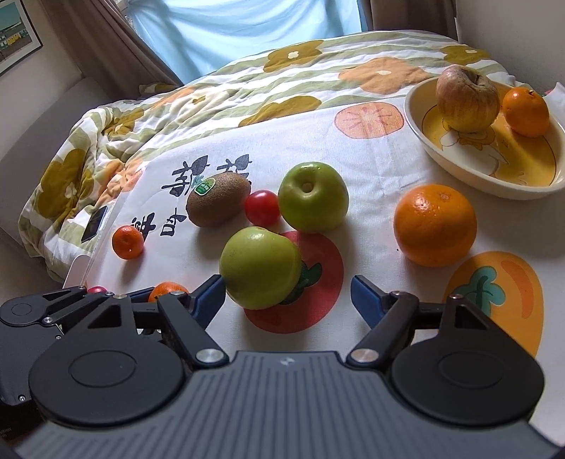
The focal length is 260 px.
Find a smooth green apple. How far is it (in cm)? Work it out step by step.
Position in the image: (260, 262)
Endpoints: (244, 307), (273, 232)
Apparent size = sqrt((273 - 244)**2 + (307 - 232)**2) = 80 px
Actual size ~ 4.5 cm
Distance from the camera = focal length * actual size / apparent size = 260 * 4.5 / 80 = 14.6 cm
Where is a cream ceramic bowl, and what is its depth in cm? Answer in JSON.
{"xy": [503, 163], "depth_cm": 17.9}
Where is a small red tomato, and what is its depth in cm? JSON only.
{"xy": [261, 204], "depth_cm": 21.3}
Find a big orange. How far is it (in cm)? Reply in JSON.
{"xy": [434, 217], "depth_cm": 13.8}
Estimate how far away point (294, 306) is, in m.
0.174
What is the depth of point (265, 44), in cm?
128.4
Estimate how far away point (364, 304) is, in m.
0.117
